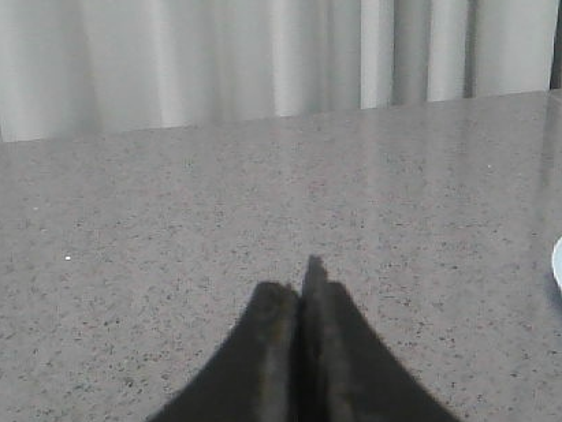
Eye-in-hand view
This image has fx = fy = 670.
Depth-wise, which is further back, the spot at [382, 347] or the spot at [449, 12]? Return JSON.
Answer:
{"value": "spot at [449, 12]"}
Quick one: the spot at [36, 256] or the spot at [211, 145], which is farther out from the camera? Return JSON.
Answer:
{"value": "spot at [211, 145]"}
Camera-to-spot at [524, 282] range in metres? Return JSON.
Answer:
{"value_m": 0.451}
